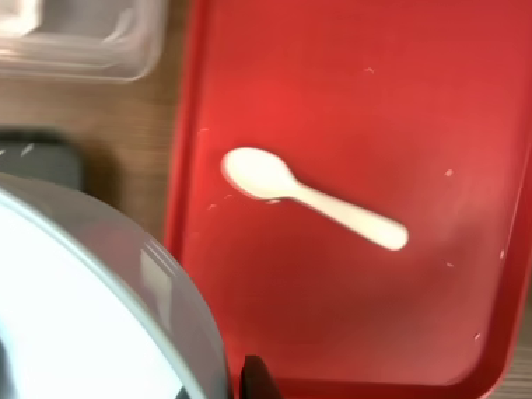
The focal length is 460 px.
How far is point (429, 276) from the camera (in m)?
0.374
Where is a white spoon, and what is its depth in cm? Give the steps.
Location: (259, 175)
Edge pixels: (224, 156), (402, 245)
Apparent span = √((402 - 224)² + (245 - 156)²) = 199 px
True span ≈ 16.0 cm
Depth = focal length · true span / apparent span = 460 · 16.0 / 199 = 37.0 cm
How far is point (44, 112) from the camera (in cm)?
31.9
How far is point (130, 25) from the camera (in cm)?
31.3
